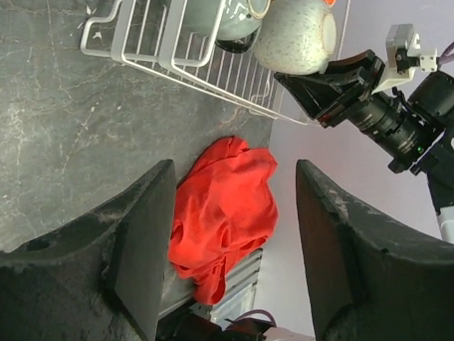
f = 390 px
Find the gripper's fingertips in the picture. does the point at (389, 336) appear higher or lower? Lower
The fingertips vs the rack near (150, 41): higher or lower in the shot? Lower
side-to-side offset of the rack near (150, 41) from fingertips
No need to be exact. Left by 4 inches
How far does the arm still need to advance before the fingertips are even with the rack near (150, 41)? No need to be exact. 11 inches
